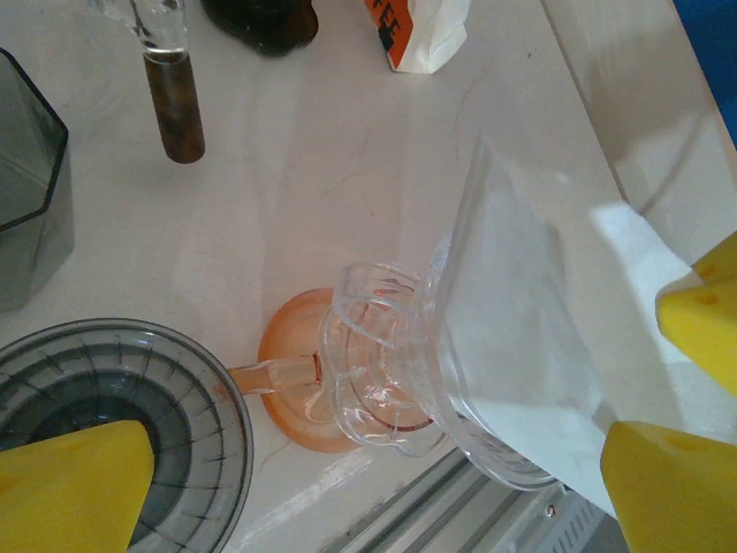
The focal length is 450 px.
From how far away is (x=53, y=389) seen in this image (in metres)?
0.176

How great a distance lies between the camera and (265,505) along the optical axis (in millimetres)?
260

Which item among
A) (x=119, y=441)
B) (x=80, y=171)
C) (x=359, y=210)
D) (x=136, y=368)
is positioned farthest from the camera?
(x=359, y=210)

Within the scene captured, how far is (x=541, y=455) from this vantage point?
0.459ft

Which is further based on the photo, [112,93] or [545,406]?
[112,93]

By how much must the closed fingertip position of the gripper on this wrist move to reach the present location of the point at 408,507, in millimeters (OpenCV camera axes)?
(26, 126, 220)

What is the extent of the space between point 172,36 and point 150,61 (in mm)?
17

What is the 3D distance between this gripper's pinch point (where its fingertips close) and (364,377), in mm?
122

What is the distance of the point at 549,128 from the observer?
56.2cm

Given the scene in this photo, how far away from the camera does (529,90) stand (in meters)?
0.558

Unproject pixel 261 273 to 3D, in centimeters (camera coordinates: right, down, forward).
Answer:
(-7.0, -0.2, 29.6)

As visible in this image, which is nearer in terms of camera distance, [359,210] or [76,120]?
[76,120]

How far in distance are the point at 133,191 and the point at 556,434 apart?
25.1 centimetres

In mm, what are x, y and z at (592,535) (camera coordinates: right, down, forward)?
(208, 241, 418)

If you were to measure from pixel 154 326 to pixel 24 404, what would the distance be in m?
0.054

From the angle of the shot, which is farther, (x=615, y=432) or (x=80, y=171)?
(x=80, y=171)

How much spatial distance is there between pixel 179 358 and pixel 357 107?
0.273m

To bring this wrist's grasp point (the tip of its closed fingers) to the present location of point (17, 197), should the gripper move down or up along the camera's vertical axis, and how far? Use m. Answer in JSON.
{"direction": "up", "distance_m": 0.075}

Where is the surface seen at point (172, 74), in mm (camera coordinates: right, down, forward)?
(-91, -93, 207)

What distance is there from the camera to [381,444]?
0.722ft

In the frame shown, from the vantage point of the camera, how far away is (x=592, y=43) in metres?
0.649

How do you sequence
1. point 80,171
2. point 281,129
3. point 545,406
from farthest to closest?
point 281,129, point 80,171, point 545,406

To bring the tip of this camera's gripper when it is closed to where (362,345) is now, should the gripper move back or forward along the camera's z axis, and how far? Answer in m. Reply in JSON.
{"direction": "forward", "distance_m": 0.123}

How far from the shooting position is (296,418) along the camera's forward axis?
0.279 metres

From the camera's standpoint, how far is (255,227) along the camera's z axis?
11.86 inches

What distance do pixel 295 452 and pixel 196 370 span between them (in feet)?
0.387

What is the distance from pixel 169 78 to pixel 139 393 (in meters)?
0.144
